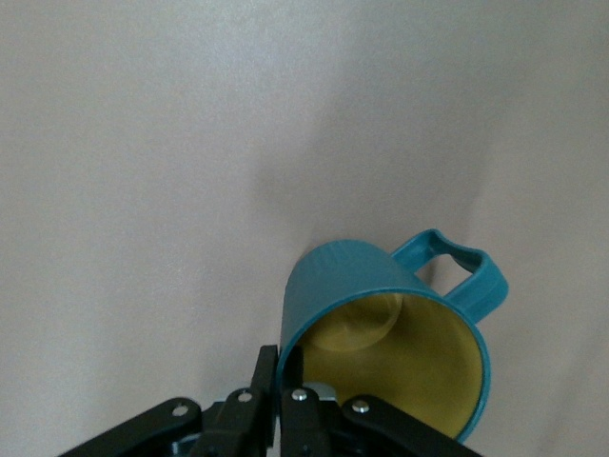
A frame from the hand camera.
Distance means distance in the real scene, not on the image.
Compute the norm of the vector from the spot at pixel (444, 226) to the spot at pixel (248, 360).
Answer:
about 0.148 m
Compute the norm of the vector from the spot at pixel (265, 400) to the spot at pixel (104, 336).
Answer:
about 0.154 m
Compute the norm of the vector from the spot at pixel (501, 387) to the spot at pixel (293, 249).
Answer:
about 0.170 m
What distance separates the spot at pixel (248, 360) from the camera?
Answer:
about 0.233 m
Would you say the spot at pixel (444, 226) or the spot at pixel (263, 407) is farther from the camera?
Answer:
the spot at pixel (444, 226)
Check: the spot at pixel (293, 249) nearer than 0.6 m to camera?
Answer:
yes
